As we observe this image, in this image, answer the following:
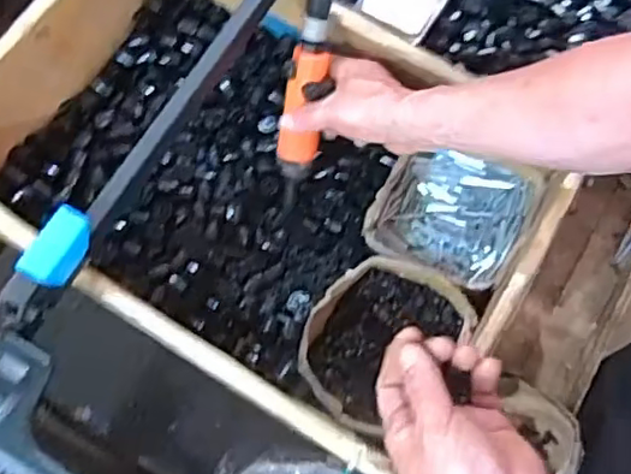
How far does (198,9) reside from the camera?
83.4 cm

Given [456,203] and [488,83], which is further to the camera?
[456,203]

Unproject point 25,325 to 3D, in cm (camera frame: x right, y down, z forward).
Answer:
(-21.2, 6.4, 56.3)

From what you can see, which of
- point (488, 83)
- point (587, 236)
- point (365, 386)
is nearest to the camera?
point (488, 83)

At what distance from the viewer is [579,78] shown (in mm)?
497

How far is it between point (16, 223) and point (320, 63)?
300mm

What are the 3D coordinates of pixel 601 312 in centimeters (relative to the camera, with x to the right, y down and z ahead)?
(32.5, 8.5, 82.6)

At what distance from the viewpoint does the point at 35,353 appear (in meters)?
0.563

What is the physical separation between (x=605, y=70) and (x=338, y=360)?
402mm

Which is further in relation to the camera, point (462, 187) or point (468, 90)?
point (462, 187)

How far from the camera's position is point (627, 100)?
0.473 m

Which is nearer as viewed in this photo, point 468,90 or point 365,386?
point 468,90

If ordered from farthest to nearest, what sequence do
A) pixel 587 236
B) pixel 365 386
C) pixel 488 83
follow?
pixel 587 236 → pixel 365 386 → pixel 488 83

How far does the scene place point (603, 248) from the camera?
842 millimetres

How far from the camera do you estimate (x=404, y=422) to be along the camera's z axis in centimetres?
51.6

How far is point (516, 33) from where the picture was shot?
0.810 metres

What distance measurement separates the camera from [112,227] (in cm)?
77.0

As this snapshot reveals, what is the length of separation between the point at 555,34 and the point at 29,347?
24.74 inches

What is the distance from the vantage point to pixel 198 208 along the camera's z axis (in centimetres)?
80.6

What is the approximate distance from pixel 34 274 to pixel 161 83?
335 millimetres

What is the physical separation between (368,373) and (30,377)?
12.97 inches

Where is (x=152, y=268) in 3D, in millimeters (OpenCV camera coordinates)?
(-170, 32, 789)

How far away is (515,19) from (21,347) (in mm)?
606
